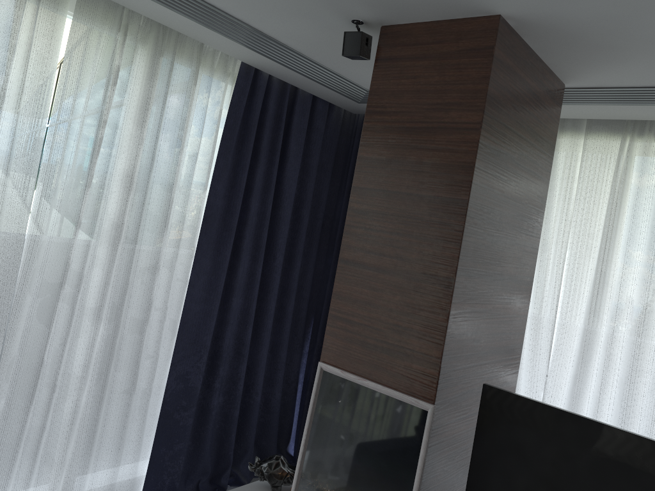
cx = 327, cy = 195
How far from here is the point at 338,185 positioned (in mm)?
4058

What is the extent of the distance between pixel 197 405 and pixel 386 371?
1.76 meters

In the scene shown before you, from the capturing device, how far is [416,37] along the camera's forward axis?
7.06 feet

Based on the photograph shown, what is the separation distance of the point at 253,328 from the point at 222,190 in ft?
3.14

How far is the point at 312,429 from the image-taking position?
2.14m

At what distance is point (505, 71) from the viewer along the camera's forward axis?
2.03 m

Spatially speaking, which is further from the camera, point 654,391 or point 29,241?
point 654,391

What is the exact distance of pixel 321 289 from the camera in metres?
4.02

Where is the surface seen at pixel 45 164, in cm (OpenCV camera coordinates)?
(-123, -13, 247)

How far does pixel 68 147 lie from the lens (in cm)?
255

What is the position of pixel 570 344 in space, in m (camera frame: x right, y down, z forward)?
(1.32, 0.81, 3.07)

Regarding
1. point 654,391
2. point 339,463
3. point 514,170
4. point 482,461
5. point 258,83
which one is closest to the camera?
point 482,461

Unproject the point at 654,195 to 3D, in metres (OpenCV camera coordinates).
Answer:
(1.70, 0.00, 2.95)

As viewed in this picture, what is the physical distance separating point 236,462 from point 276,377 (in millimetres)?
559

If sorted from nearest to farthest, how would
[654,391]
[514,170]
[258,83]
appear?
[514,170] < [654,391] < [258,83]

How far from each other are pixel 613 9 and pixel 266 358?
9.08 feet

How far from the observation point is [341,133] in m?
4.06

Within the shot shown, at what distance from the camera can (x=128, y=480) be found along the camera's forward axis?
2981 millimetres

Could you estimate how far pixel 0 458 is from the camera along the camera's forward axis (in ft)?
8.07

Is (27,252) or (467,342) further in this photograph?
(27,252)

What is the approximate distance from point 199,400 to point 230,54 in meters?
2.02

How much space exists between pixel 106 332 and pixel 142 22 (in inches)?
60.8

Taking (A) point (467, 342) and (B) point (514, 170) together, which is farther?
(B) point (514, 170)
